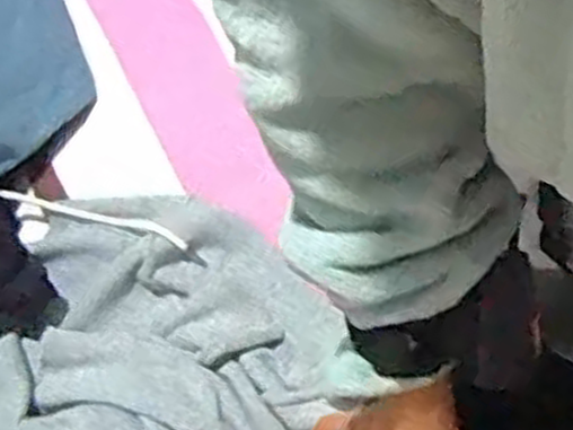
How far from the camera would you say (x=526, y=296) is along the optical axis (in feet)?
1.801

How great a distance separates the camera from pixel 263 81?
14.64 inches

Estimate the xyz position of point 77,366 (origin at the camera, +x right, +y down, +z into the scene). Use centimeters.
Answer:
(-14.2, 10.7, 64.9)

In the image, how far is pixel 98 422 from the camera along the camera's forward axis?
61.4cm

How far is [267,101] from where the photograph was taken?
373mm

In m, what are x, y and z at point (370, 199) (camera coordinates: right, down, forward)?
(0.038, -0.007, 0.388)

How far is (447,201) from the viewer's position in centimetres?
39.4

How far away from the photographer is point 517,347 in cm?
55.0

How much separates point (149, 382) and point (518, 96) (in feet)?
1.404

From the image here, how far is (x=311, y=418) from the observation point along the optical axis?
2.033 ft

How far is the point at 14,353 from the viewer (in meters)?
0.651

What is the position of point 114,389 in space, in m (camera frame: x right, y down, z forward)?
(-0.116, 0.123, 0.643)

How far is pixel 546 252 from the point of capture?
0.516 metres
